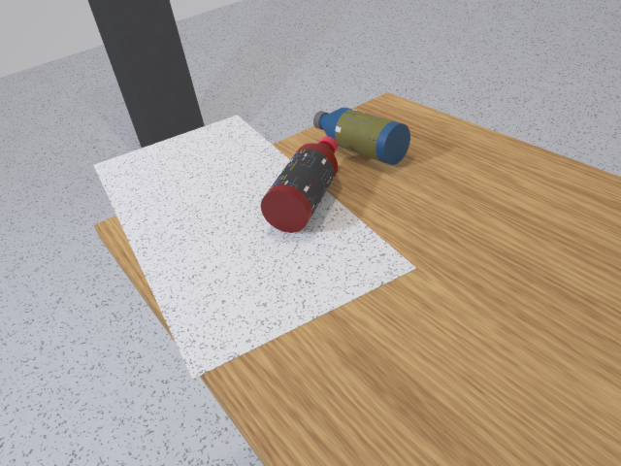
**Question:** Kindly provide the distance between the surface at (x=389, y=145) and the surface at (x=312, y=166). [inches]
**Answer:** about 5.4 inches

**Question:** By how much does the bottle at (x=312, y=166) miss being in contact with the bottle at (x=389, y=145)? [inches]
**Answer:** about 0.9 inches

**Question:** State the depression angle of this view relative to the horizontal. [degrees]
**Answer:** about 36 degrees

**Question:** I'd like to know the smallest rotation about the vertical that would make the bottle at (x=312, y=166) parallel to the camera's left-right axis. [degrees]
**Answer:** about 70 degrees

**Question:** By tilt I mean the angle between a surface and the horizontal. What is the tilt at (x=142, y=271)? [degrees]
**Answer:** about 5 degrees

